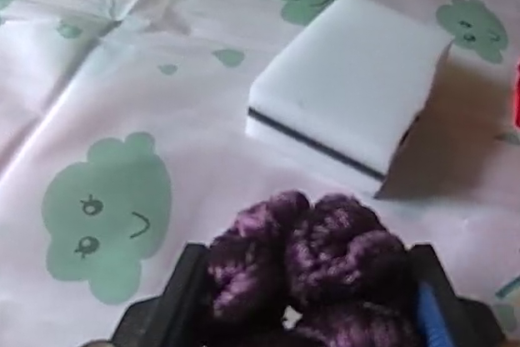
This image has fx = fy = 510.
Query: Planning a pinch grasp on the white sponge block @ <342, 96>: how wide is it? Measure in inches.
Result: 2 in
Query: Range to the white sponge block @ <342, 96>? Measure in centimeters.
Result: 19 cm
